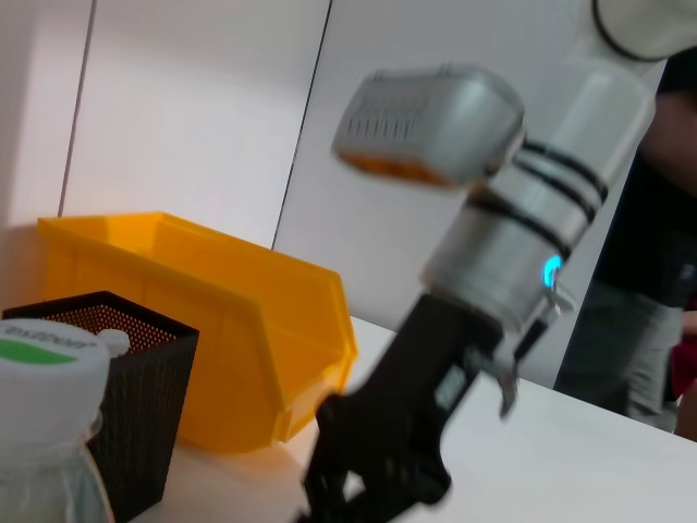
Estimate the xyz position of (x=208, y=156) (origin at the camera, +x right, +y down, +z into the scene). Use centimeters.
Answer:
(-13.7, -11.2, 68.6)

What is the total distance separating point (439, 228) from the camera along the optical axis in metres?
0.823

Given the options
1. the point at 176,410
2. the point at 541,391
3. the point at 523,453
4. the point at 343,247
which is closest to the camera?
the point at 176,410

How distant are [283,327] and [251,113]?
0.967 ft

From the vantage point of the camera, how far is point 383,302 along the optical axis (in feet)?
2.829

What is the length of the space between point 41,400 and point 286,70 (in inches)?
27.02

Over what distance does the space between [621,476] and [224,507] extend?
36.7cm

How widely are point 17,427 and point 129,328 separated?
24.9 centimetres

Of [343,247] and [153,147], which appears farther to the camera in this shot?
[343,247]

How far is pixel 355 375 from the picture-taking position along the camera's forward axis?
0.659 m

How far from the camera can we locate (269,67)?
73.9 cm

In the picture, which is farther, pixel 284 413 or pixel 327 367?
pixel 327 367

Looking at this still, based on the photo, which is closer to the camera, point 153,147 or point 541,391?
point 153,147

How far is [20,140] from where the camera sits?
46.7 centimetres

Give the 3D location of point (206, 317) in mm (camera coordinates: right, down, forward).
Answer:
(-87, 34, 429)

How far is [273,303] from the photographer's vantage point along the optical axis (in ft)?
1.804

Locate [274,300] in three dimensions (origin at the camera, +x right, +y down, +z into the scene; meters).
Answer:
(-0.055, 0.029, 0.550)

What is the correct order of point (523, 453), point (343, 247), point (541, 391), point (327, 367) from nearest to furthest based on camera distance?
point (327, 367) → point (523, 453) → point (541, 391) → point (343, 247)

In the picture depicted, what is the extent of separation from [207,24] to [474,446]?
0.448 metres

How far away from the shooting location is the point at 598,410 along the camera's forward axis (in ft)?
2.434

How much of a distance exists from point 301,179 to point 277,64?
6.67 inches

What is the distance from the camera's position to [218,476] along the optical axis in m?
0.435

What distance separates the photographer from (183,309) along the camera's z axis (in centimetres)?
43.5
